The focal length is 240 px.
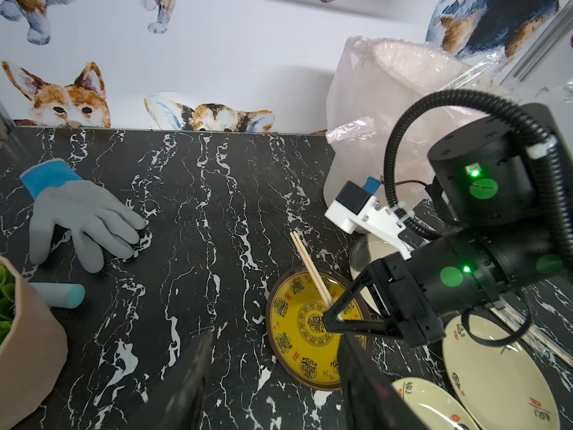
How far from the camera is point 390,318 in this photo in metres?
0.206

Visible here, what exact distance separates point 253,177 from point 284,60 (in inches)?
9.64

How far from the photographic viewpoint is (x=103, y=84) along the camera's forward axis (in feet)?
1.448

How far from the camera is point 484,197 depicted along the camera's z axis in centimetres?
16.4

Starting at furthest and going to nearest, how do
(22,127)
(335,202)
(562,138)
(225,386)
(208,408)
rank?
(22,127), (225,386), (335,202), (562,138), (208,408)

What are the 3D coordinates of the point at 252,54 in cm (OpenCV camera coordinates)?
(-6.9, -30.5, 47.9)

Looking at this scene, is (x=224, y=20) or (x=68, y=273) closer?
(x=68, y=273)

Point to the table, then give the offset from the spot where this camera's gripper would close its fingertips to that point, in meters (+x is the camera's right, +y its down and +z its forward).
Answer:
(201, 223), offset (-0.138, -0.036, 0.297)

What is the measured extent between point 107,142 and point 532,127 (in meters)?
0.582

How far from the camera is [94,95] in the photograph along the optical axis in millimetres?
450

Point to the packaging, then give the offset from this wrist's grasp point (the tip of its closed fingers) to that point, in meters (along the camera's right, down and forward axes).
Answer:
[554, 348], offset (0.426, 0.148, 0.306)

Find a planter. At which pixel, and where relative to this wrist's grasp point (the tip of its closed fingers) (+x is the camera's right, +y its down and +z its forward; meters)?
[3, 335], offset (-0.214, 0.038, 0.081)

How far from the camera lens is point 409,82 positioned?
0.895 ft

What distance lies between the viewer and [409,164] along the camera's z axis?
297 millimetres

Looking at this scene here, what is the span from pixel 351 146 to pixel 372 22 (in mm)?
359

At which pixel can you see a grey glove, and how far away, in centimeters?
[86, 212], 33.4 centimeters

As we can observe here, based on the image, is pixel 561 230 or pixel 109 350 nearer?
pixel 561 230

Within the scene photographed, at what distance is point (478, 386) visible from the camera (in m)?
0.338

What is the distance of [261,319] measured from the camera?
328 millimetres

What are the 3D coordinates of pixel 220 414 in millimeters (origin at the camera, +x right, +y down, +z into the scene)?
(-72, 202, 262)

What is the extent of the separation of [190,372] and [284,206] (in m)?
0.391
